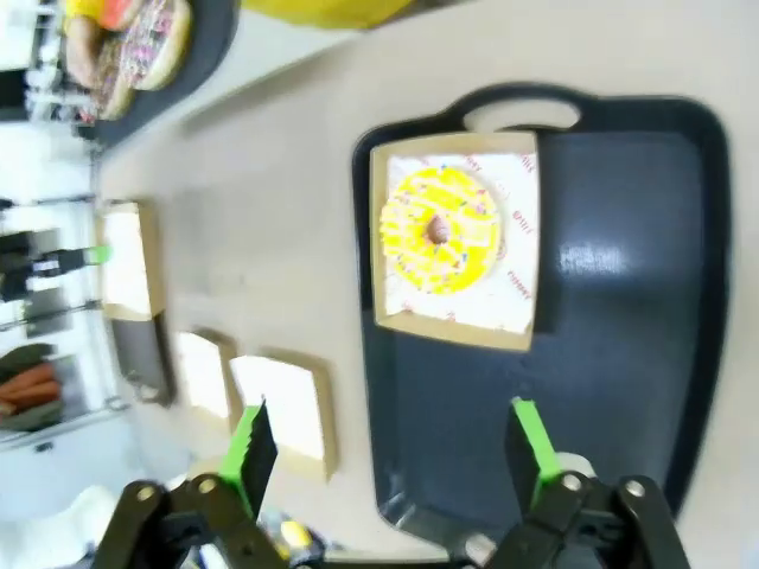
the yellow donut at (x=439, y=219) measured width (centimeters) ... 8.9
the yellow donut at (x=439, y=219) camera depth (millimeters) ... 305
